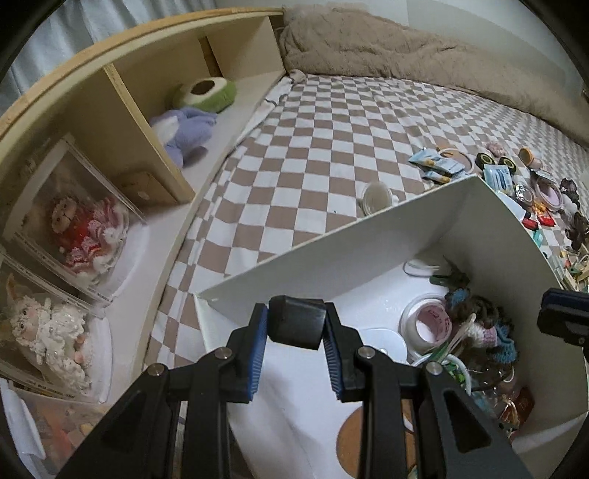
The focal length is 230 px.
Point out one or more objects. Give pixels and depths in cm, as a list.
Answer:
- black cap [296,322]: 10.5 cm
- checkered bed [331,121]: 42.7 cm
- white box [368,235]: 16.1 cm

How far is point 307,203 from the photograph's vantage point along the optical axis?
31.4 cm

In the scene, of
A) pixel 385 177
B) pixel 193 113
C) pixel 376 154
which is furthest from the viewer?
pixel 193 113

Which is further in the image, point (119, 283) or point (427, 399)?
point (119, 283)

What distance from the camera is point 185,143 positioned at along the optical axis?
342 millimetres

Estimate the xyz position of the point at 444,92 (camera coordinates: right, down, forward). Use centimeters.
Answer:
(52.7, -55.5, 49.5)

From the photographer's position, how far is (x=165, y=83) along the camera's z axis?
17.04 inches

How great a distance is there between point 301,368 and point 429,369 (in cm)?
16.2

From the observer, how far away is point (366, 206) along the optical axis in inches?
11.27

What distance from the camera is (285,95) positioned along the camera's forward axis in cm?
52.6

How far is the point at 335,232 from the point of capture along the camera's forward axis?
0.462ft

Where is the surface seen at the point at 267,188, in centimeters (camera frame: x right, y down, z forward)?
(-3.7, -10.0, 33.9)

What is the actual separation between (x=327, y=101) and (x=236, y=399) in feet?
2.026

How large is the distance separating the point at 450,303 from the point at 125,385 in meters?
0.383

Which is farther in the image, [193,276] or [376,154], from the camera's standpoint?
[376,154]

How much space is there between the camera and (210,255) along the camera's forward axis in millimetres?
284

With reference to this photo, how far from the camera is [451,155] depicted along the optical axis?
1.101 feet

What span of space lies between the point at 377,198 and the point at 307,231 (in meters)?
0.102
